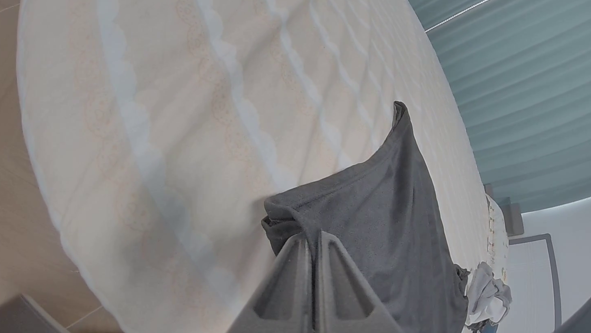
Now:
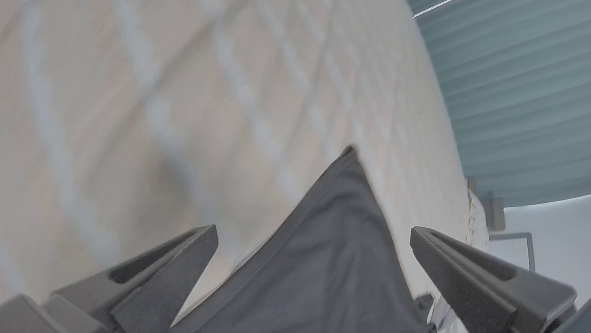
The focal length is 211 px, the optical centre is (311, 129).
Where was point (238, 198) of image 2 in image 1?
[336, 111]
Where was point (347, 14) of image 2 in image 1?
[380, 16]
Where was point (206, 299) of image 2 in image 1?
[318, 184]
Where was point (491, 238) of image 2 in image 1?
[510, 241]
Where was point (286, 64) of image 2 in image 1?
[351, 37]
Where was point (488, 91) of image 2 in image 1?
[498, 98]
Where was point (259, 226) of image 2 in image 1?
[349, 137]
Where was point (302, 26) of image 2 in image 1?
[355, 17]
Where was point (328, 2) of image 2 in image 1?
[367, 5]
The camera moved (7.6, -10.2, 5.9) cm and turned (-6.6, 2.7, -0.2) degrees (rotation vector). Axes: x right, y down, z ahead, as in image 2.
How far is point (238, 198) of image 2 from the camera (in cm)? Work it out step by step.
In image 1: (336, 111)
Lens distortion: small
With the camera's turn undone = (336, 111) rotated by (6.6, -2.7, 0.2) degrees = (326, 86)
Disparity in y = 86 − 198 = -112 px
Pixels from centre = 86 − 129 = -43 px
Depth = (focal length × move down − pixels from centre × move ahead) ÷ disparity = (211 × (-10.2) − (-43) × 5.9) ÷ (-112) = (-2152.2 − (-253.7)) ÷ (-112) = -1898.5 ÷ (-112) = 17.0 cm
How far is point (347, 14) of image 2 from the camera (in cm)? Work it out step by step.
In image 1: (380, 16)
Lens distortion: too large to triangulate
Depth ≈ 37.4 cm
